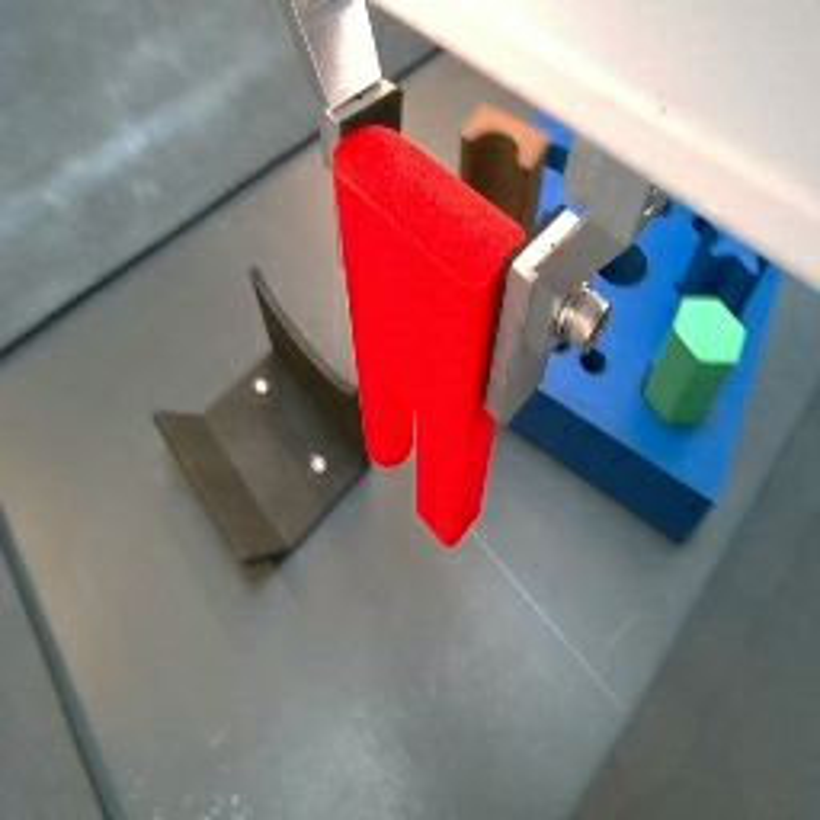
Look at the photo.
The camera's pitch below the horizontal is 55 degrees.
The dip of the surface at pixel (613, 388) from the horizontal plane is 1 degree.
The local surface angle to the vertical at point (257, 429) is 90 degrees.
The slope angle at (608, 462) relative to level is 90 degrees.
